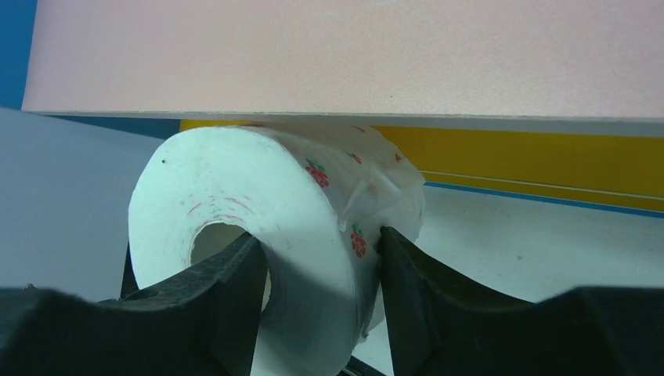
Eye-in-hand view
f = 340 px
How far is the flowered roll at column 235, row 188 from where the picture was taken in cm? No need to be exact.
12
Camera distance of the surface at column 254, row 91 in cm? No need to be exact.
11
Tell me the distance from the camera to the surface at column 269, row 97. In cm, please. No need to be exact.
10
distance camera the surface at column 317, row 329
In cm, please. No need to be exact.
12
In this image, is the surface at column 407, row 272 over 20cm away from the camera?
No
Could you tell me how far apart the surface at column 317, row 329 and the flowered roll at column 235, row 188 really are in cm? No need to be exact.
6
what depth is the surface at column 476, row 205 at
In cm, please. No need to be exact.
44
